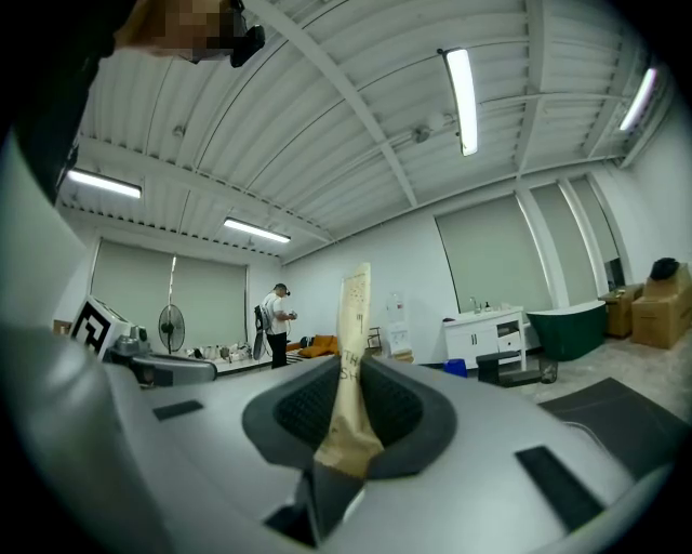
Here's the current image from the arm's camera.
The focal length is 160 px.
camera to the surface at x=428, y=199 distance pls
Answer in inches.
The depth is 98.1 in.
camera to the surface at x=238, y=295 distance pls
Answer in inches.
The depth is 140.3 in.
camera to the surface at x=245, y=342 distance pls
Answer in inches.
The depth is 135.5 in.
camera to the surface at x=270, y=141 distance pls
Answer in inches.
The depth is 54.0 in.
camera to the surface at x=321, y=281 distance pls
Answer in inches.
The depth is 151.2 in.
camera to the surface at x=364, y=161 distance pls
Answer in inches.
The depth is 73.9 in.
